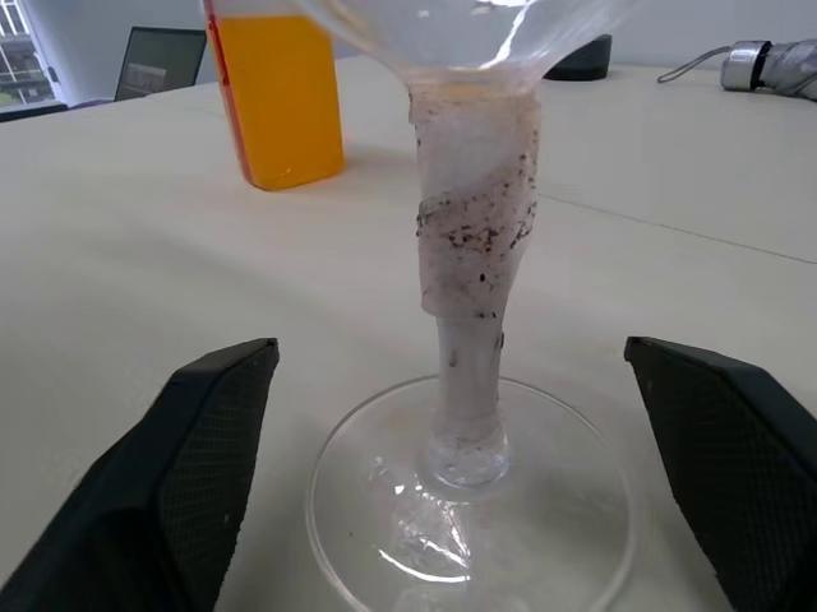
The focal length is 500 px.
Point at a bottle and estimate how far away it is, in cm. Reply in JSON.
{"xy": [273, 54], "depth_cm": 25.9}
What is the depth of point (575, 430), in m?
0.119
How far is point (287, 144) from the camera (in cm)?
28.1
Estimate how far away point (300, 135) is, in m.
0.283
